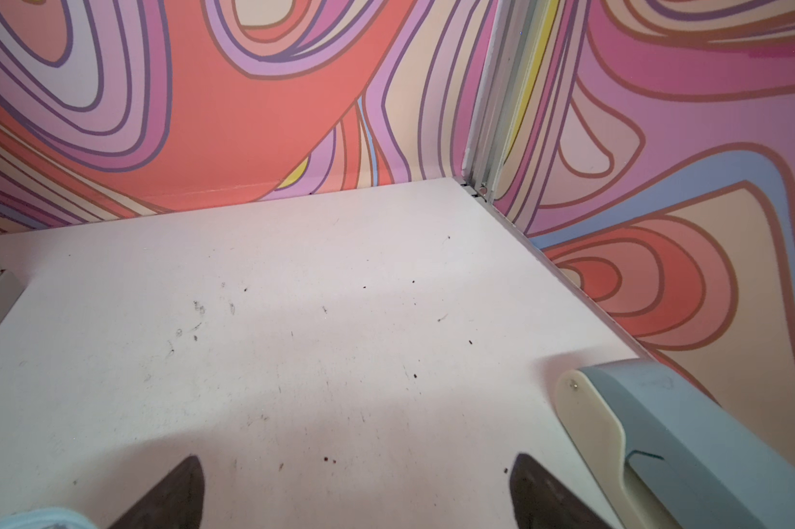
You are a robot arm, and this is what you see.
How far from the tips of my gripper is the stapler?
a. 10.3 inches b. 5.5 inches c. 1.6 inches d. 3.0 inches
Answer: b.
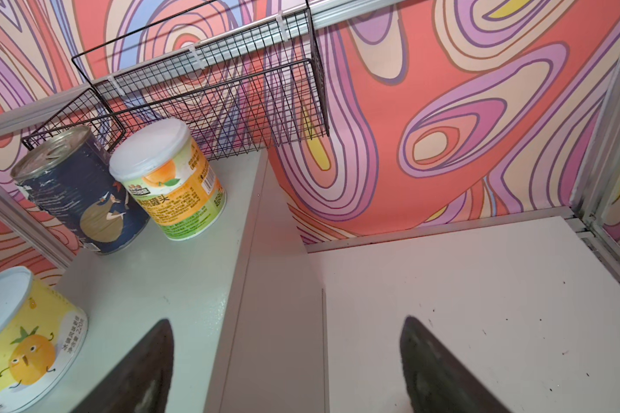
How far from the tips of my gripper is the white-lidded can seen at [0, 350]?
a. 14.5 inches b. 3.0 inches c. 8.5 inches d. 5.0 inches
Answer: c.
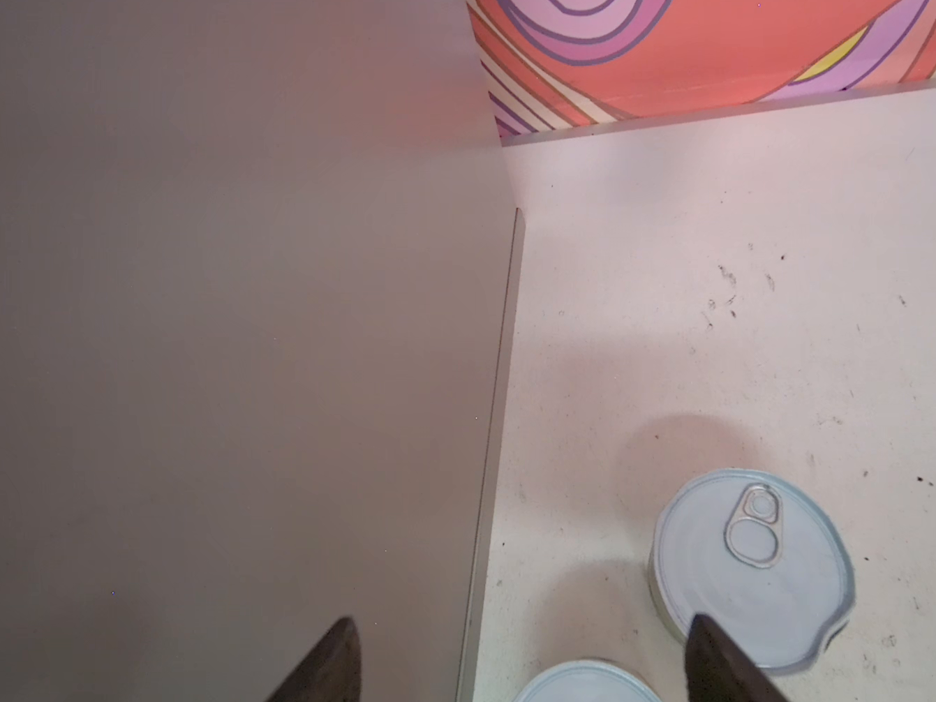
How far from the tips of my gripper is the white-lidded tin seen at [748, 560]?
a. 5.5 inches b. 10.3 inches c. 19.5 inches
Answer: a.
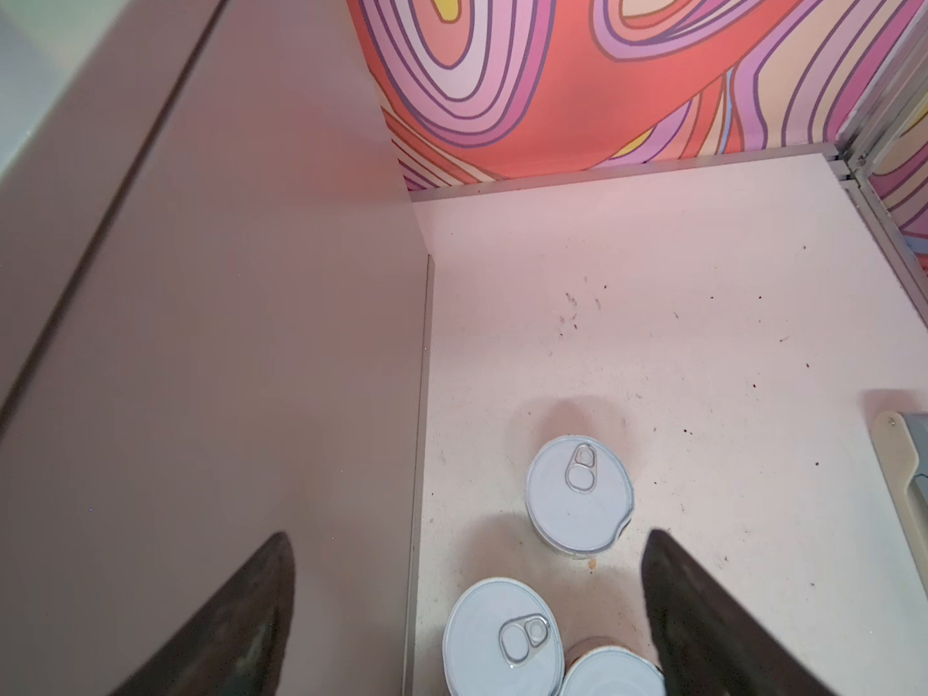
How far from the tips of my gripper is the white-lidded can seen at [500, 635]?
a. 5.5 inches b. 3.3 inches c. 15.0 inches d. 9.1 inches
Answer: d.
